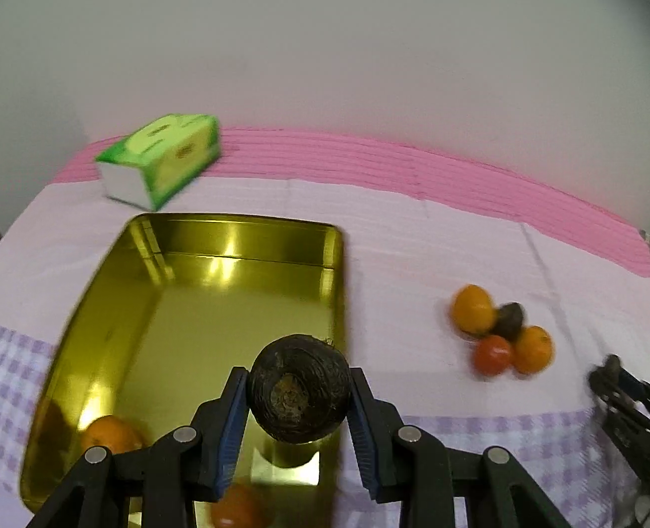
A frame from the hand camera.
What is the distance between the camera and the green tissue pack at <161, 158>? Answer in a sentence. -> Looking through the camera, the green tissue pack at <161, 158> is about 27.5 cm away.
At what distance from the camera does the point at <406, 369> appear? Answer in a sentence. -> The camera is separated from the point at <406, 369> by 20.5 cm.
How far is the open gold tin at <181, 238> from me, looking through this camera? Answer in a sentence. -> In camera coordinates, the open gold tin at <181, 238> has a depth of 23.8 cm.
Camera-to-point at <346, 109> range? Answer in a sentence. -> The point at <346, 109> has a depth from the camera of 41.9 cm.
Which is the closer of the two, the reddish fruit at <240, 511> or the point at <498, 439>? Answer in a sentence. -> In the comparison between the reddish fruit at <240, 511> and the point at <498, 439>, the closer to the camera is the reddish fruit at <240, 511>.
